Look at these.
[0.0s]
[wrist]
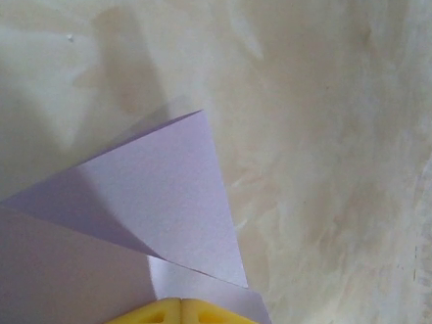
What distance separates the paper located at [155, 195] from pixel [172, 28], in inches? 1.6in
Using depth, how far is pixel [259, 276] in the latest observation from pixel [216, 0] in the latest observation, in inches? 3.3in
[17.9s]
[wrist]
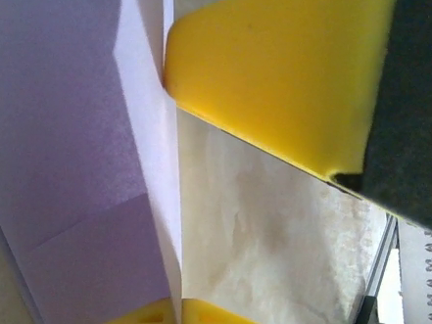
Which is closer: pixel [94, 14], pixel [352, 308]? Pixel [94, 14]
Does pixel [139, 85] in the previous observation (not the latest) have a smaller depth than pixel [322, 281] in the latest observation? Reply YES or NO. YES
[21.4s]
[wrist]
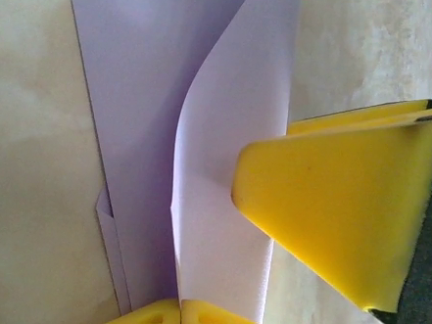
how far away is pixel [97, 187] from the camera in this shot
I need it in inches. 3.2in
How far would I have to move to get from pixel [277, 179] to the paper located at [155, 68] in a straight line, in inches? 1.6in
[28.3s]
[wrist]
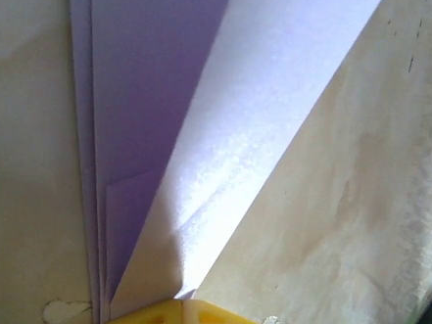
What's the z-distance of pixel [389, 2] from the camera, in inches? 5.5in
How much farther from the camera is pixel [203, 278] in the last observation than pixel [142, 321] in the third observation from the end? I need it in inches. 0.9in
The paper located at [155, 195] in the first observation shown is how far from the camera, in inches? 3.5in
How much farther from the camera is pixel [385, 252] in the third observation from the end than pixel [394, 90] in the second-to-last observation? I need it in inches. 7.8in
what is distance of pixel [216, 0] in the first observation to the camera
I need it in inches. 4.1in
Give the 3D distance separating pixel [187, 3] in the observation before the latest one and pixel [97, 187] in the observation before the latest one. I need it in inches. 2.2in
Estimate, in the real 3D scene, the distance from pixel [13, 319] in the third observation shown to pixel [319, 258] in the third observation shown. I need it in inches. 2.3in
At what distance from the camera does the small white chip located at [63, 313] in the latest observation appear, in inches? 2.7in
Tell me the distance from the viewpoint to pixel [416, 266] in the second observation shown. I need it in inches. 23.2in
